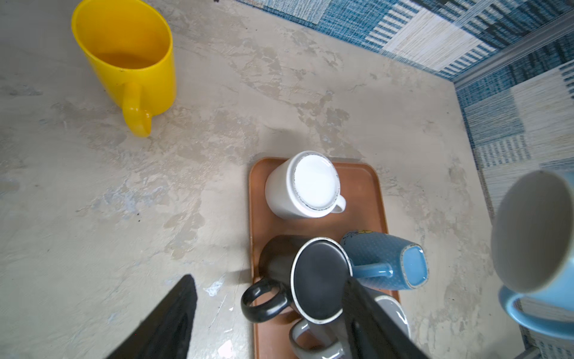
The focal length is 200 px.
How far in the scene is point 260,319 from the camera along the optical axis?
0.20m

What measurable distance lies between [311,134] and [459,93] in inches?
26.47

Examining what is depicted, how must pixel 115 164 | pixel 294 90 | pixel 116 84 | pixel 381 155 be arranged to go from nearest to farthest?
pixel 116 84 → pixel 115 164 → pixel 294 90 → pixel 381 155

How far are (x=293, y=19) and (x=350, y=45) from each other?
0.15 m

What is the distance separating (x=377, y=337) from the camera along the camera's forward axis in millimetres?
65

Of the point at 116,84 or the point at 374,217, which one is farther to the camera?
the point at 374,217

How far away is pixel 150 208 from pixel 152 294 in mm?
94

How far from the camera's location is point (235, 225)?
11.39 inches

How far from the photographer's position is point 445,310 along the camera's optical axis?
0.41 meters

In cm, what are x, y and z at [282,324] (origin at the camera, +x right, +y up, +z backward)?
(1.0, -20.0, -28.3)

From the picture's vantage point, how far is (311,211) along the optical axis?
0.25 m

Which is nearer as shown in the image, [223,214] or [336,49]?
[223,214]

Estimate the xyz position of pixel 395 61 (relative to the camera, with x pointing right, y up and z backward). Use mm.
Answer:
(330, 286, -549)

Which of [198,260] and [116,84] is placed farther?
[198,260]

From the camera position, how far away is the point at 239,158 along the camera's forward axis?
0.31 meters

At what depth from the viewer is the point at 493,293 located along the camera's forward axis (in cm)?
48.8

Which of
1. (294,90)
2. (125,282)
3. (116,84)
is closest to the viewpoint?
(116,84)

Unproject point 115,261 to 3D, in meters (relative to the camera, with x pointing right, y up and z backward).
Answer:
(-0.183, -0.095, -0.230)

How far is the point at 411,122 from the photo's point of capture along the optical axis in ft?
1.69

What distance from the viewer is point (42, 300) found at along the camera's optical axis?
0.20 metres

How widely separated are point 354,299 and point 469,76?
892 mm

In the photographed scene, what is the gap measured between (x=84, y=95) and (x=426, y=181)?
65.9 cm
